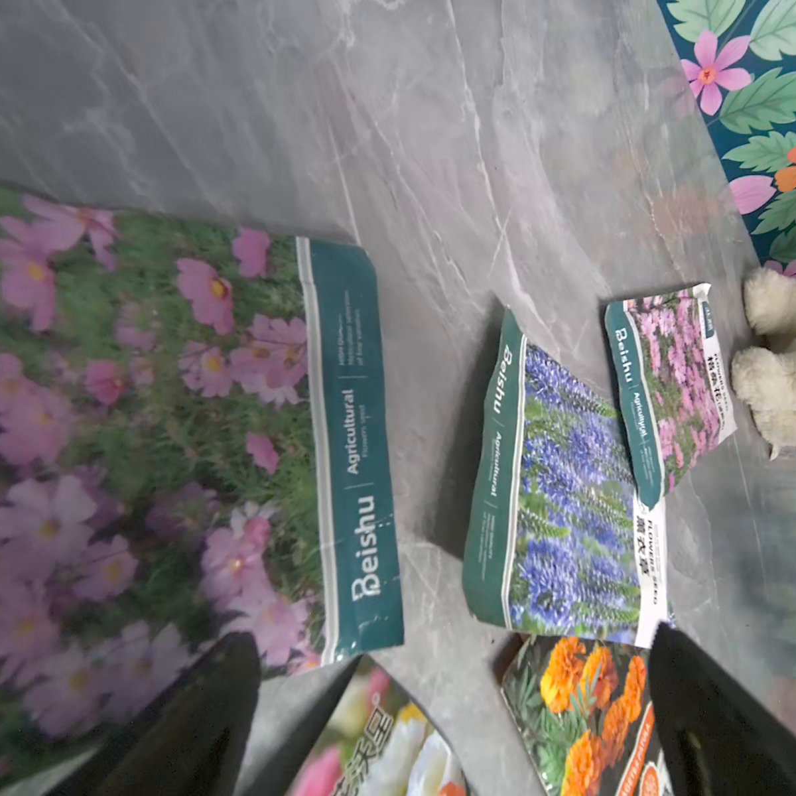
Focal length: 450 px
Query: Which side of the image is free of the multicolour packet at (575, 686), left or right?
Result: left
Query: If this image is rotated 90 degrees counterclockwise, would the multicolour packet at (575, 686) end up below or above the gripper?
Result: above
